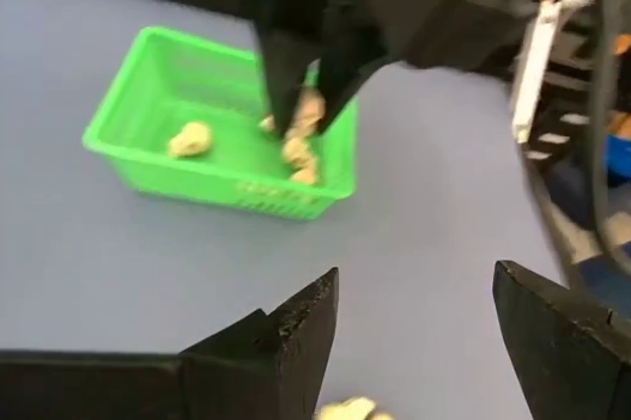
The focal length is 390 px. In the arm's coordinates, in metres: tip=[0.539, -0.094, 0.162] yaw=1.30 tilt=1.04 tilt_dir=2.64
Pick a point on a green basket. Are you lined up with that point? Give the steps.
Green basket: pixel (189, 80)
Going straight down, the gripper lands at: (291, 395)
Error right in the image ≈ -0.113 m
Error up in the image ≈ 0.207 m
Image right, in the arm's axes = (cos(yaw), sin(yaw)) = (cos(1.30), sin(1.30)) = (0.267, 0.964)
Image up, in the arm's axes = (-sin(yaw), cos(yaw)) = (-0.964, 0.267)
Move = error right × image right + error up × image up = -0.113 × (0.267, 0.964) + 0.207 × (-0.964, 0.267) = (-0.230, -0.054) m
New position = tip + move = (0.539, -0.094) + (-0.230, -0.054) = (0.309, -0.148) m
Length of the move = √((-0.230)² + (-0.054)²) = 0.236 m
Lined up (within 0.02 m)? 0.236 ≥ 0.02, so no
